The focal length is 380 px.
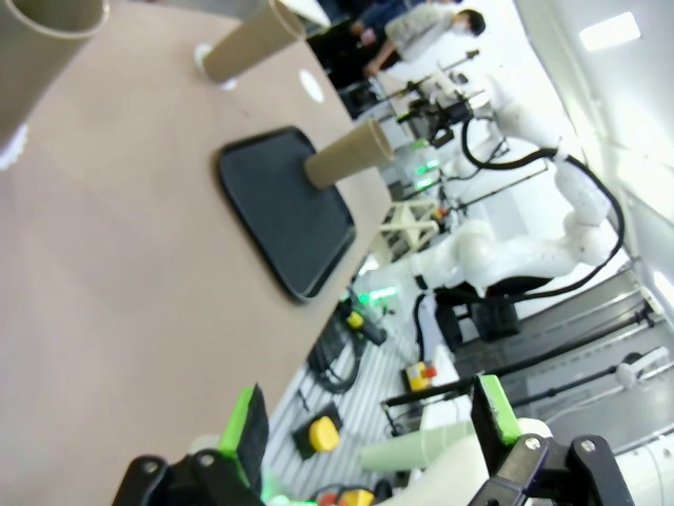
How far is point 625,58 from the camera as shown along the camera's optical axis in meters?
2.270

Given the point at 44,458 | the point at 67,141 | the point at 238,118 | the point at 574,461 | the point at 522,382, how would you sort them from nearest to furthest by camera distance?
the point at 574,461, the point at 44,458, the point at 67,141, the point at 238,118, the point at 522,382

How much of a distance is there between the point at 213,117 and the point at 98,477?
0.497 meters

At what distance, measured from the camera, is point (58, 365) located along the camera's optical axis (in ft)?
0.786

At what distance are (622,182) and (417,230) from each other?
312.0 centimetres

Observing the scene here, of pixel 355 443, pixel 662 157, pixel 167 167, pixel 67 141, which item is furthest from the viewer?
pixel 662 157

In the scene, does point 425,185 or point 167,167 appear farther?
point 425,185

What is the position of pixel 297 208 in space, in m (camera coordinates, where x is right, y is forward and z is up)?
(-0.068, 0.659, 0.088)

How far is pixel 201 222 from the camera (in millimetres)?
447

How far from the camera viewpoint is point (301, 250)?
62.3 centimetres

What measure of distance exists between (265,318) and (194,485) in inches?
15.83

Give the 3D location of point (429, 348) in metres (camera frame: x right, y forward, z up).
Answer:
(0.315, 1.271, -0.305)

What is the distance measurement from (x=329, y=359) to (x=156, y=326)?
0.534m

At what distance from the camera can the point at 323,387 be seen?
782 millimetres

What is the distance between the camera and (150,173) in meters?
0.397

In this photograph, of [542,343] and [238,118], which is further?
[542,343]

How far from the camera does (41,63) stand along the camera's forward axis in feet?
0.542

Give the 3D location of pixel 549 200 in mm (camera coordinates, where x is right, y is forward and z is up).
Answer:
(1940, 3137, 533)

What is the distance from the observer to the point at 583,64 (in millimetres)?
3051

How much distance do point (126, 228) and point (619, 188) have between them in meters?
4.867

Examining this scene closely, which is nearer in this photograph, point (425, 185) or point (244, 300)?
point (244, 300)

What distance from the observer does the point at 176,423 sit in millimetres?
316

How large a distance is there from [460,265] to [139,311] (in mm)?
859
